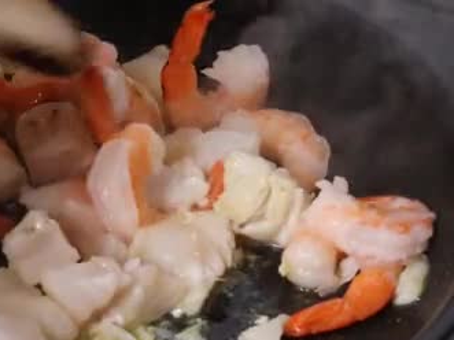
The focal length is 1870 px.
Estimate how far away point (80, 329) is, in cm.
65.6
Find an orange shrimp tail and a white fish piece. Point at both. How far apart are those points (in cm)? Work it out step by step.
Orange shrimp tail: at (346, 306), depth ≈ 66.2 cm
White fish piece: at (7, 303), depth ≈ 65.8 cm
Difference across the image ≈ 12.0 cm
Depth difference = 66.2 - 65.8 = 0.4 cm
Distance = √(difference across the image² + depth difference²) = √(12.0² + 0.4²) = 12.0 cm
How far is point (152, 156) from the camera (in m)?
0.703
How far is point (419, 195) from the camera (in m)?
0.712
